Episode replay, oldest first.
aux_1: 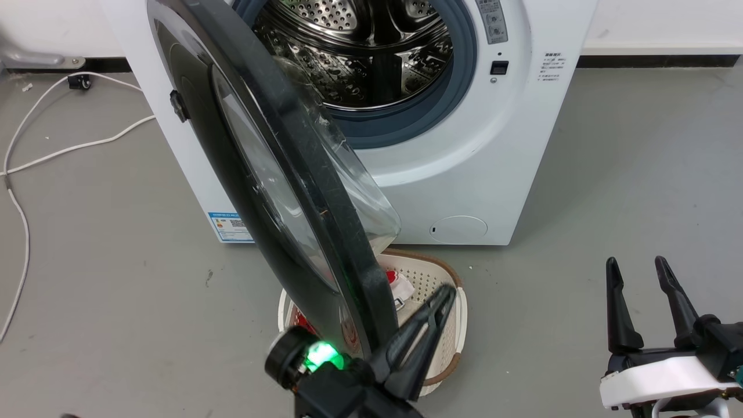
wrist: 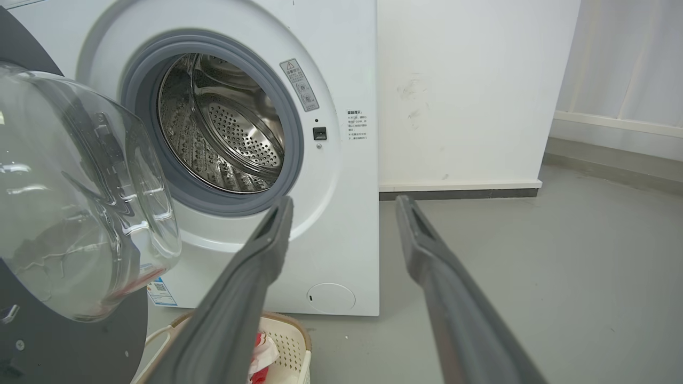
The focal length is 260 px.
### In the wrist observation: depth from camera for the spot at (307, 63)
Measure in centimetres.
39.8 cm

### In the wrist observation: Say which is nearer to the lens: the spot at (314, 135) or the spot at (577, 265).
the spot at (314, 135)

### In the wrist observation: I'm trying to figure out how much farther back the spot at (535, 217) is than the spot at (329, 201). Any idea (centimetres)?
47.3 cm

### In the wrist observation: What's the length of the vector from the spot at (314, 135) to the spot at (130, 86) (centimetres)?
32.7 cm

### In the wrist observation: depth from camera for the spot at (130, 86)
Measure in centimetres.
45.0 cm

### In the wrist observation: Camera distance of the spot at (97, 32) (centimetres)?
40.9 cm

